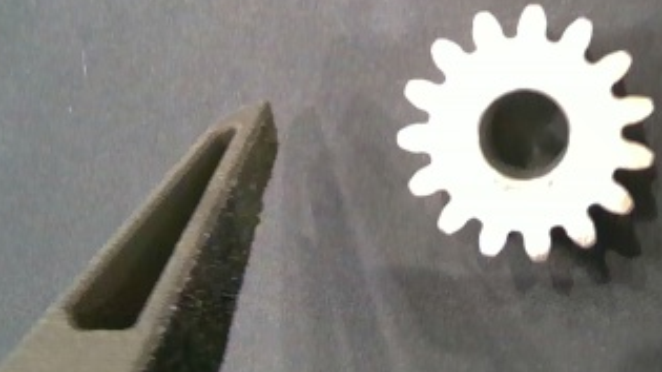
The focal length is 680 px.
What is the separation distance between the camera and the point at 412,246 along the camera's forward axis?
142mm

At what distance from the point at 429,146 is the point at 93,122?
0.085 m

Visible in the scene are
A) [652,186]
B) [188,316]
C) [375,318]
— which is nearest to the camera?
[188,316]

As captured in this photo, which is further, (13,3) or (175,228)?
(13,3)

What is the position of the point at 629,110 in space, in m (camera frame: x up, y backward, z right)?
(0.012, -0.101, 0.047)

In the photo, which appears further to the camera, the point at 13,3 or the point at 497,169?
the point at 13,3

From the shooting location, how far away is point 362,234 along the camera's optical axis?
145mm

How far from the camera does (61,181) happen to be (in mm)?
166

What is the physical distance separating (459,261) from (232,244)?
0.053m

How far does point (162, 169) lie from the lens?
0.519 ft

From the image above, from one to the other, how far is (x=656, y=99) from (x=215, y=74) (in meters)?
0.092

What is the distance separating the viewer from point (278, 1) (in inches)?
5.74

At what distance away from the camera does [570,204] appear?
0.105 m

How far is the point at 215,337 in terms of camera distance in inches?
3.92

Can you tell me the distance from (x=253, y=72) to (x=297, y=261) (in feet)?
0.136

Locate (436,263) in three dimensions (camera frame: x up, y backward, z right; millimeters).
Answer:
(-16, -141, 22)

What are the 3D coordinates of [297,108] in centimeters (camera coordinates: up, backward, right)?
(1.6, -14.7, -0.7)

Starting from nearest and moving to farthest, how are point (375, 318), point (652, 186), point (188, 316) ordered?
1. point (188, 316)
2. point (652, 186)
3. point (375, 318)

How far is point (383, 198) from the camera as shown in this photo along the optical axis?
143mm

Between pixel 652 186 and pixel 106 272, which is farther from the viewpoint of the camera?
pixel 652 186

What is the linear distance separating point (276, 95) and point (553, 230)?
64 millimetres

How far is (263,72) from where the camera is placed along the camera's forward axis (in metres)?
0.148

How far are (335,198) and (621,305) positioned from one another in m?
0.062
